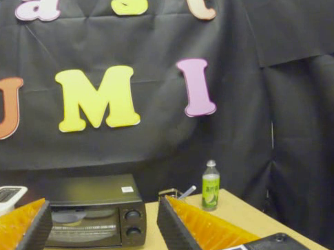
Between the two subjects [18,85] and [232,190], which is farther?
[232,190]

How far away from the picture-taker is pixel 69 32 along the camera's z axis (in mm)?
901

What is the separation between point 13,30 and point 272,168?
1.575 m

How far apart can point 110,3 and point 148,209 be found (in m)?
1.112

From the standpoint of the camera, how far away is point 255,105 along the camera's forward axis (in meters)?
1.134

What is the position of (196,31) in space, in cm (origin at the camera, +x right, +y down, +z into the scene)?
(18.2, -55.0, 108.0)

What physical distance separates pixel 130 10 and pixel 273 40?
2.548 ft

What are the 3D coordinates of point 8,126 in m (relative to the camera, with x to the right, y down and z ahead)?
(-0.657, 0.011, 0.779)

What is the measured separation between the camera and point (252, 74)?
1141 mm

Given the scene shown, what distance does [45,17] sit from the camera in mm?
868

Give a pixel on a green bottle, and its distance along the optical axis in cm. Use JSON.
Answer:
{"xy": [210, 185], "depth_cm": 74.0}

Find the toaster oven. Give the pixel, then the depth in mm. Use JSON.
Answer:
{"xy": [95, 218], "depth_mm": 484}

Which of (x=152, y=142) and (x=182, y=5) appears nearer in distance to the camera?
(x=152, y=142)

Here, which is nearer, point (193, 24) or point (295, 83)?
point (295, 83)

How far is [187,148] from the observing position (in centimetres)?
103.1

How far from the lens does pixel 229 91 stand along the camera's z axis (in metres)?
1.112

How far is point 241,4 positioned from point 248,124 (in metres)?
0.824

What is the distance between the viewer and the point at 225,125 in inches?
43.24

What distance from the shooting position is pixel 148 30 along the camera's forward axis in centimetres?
102.8
